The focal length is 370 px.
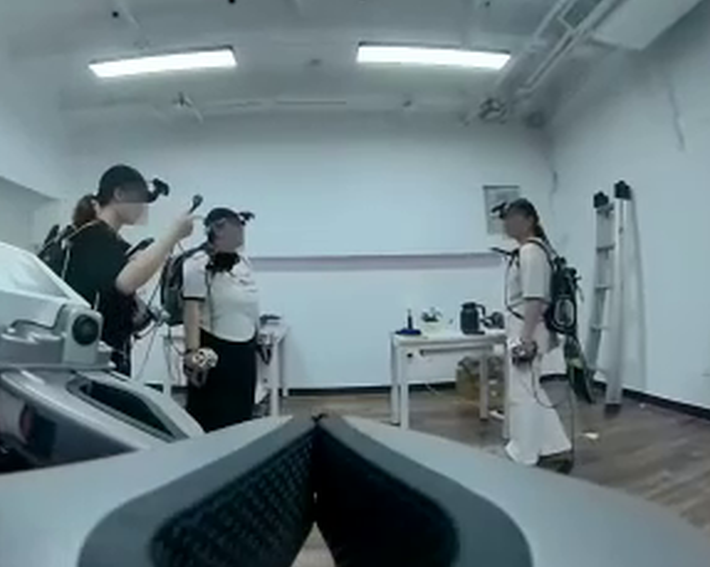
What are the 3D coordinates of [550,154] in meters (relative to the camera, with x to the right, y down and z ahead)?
(2.263, -1.416, 3.920)

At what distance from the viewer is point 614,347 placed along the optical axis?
2829 millimetres

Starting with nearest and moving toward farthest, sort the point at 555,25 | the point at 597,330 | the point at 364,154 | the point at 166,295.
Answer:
the point at 166,295 → the point at 555,25 → the point at 597,330 → the point at 364,154

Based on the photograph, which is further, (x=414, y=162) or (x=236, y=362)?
(x=414, y=162)

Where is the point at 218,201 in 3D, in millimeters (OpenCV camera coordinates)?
(-1371, -813, 3558)

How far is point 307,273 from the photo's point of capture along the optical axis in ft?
12.06

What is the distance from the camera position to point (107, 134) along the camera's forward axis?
11.220 ft

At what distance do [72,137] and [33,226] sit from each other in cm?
111.6

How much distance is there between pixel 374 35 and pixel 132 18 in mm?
2005

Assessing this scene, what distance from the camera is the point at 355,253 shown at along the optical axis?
3.71 metres

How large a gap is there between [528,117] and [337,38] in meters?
2.53

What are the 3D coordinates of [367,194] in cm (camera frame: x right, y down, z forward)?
(13.2, -90.0, 372.3)

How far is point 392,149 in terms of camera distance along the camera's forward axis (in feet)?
12.31

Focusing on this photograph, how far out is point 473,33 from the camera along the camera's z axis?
103.97 inches

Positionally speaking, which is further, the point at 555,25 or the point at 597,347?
the point at 597,347

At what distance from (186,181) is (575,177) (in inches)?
159.46

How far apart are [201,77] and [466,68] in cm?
264.5

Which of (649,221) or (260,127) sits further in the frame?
(260,127)

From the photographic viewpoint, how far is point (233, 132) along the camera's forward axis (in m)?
3.57

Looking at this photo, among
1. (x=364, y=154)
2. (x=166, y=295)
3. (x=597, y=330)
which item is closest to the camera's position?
(x=166, y=295)

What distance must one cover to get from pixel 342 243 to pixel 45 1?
137.27 inches

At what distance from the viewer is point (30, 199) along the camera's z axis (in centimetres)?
309.3

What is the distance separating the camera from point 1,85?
7.393ft
